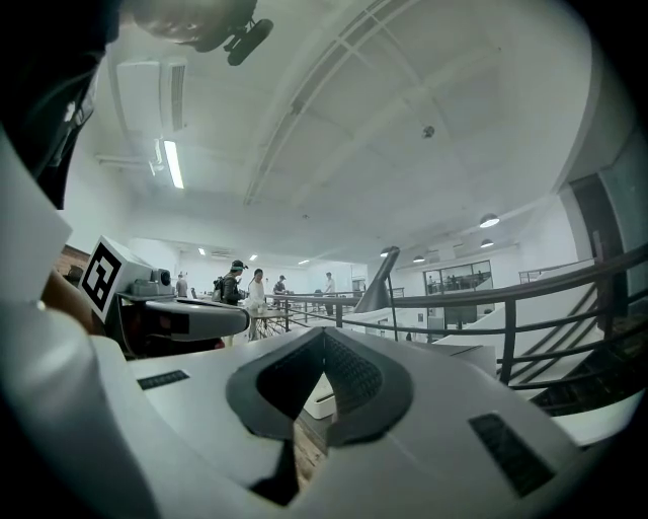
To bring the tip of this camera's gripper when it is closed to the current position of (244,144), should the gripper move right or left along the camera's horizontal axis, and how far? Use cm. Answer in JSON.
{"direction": "left", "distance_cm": 137.0}

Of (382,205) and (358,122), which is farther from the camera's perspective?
(382,205)

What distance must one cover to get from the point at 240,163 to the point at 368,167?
8.491ft

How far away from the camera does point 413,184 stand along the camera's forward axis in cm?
324.8

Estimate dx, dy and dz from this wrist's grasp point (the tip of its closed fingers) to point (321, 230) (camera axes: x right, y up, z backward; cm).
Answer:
(-8.9, 84.5, -452.8)

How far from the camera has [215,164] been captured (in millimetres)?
2388

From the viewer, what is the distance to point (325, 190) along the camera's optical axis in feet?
11.731

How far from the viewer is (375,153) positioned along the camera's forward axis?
2590 millimetres

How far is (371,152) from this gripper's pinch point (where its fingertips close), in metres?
3.331

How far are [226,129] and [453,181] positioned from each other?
480.2cm

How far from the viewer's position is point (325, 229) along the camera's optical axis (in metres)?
4.653

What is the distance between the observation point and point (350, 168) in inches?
116.88

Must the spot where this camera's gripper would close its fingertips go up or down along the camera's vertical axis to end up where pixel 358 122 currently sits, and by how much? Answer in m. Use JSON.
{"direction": "up", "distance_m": 2.236}

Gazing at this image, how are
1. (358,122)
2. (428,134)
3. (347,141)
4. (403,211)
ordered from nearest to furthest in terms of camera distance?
(428,134) < (358,122) < (347,141) < (403,211)

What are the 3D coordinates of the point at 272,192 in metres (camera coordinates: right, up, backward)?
(-1.272, 1.588, -3.519)

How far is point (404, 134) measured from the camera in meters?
2.110

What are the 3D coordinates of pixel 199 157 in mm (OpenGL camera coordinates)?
(-2365, 1880, -2137)

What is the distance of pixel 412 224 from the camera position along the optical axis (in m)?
4.872

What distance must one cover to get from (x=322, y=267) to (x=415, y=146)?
445.4 centimetres

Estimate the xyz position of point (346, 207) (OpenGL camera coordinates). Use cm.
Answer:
(62.9, 139.9, -422.4)

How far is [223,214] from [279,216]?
155.0 centimetres

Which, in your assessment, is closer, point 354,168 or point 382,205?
point 354,168

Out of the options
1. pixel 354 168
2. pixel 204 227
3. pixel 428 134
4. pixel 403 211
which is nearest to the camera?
pixel 428 134

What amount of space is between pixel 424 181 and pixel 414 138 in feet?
4.163

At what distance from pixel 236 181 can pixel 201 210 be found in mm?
1460

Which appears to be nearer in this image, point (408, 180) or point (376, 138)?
point (376, 138)

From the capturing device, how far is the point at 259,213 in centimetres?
390.1
